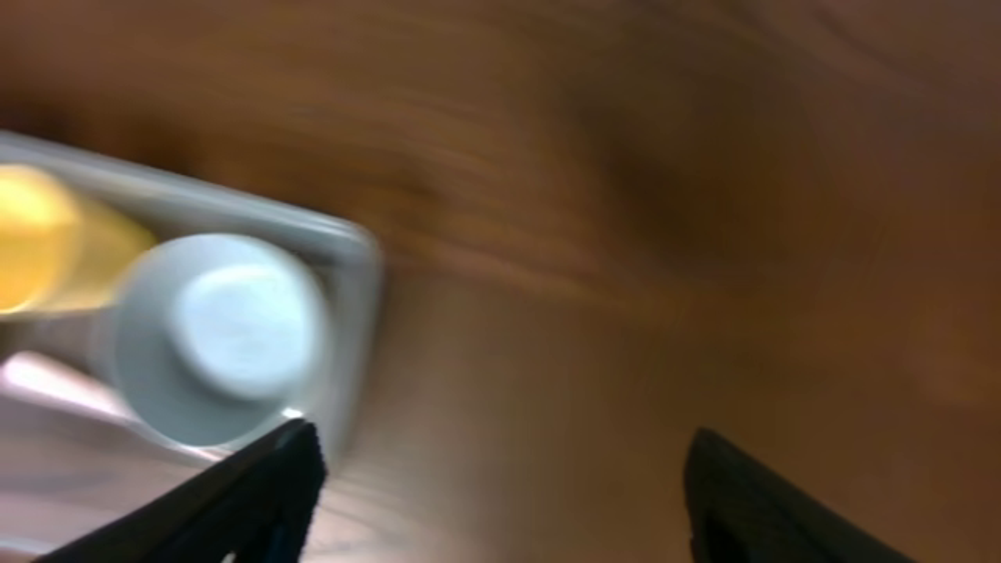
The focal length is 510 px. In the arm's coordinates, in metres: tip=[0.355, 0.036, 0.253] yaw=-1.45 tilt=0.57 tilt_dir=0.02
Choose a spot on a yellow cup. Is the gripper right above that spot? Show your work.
Yellow cup: at (71, 243)
Going straight down, the gripper lands at: (473, 381)
Offset right in the picture ≈ -0.227 m
Offset up in the picture ≈ 0.079 m
Picture right, in the arm's axes = (cos(yaw), sin(yaw)) = (cos(-1.45), sin(-1.45)) = (0.121, -0.993)
Picture up, in the arm's axes = (-sin(yaw), cos(yaw)) = (0.993, 0.121)
Move = offset right · picture right + offset up · picture up = -0.227 · (0.121, -0.993) + 0.079 · (0.993, 0.121) = (0.051, 0.235) m
Goal = tip + move = (0.355, 0.036) + (0.051, 0.235) = (0.406, 0.271) m
Distance to move = √(0.051² + 0.235²) = 0.240 m
Lined up (within 0.02 m)? 0.240 ≥ 0.02, so no
